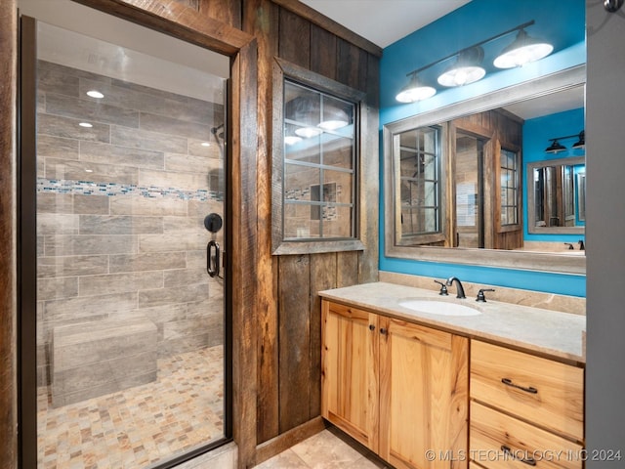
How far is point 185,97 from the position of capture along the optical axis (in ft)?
7.39

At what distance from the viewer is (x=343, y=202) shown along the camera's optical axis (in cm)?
224

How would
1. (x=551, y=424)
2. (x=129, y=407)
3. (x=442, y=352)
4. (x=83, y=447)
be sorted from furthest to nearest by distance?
(x=129, y=407) > (x=83, y=447) > (x=442, y=352) > (x=551, y=424)

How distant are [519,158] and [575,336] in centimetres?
96

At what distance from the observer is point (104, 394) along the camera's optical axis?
209 cm

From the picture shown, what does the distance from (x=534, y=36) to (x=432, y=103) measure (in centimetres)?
59

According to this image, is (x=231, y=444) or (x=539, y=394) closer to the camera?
(x=539, y=394)

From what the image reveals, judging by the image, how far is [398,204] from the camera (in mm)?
2270

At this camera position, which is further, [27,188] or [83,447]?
[83,447]

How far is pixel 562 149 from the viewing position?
157 centimetres

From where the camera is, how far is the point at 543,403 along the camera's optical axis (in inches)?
44.5

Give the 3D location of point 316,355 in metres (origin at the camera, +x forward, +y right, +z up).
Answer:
(2.04, 0.03, -0.77)

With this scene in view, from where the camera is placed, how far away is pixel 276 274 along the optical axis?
1851mm

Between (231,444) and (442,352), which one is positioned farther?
(231,444)

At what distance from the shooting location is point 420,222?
2.16 metres

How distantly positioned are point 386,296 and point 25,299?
1.69 meters

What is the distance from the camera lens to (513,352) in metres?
1.20

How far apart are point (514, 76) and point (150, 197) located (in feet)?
8.12

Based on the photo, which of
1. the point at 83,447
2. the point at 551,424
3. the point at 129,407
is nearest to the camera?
the point at 551,424

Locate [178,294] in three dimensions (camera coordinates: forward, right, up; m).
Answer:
(2.41, -1.01, -0.45)

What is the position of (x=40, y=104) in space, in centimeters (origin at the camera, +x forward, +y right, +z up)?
(139, -117, 56)

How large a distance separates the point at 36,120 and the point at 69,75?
0.82 metres

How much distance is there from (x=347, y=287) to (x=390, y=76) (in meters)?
1.54
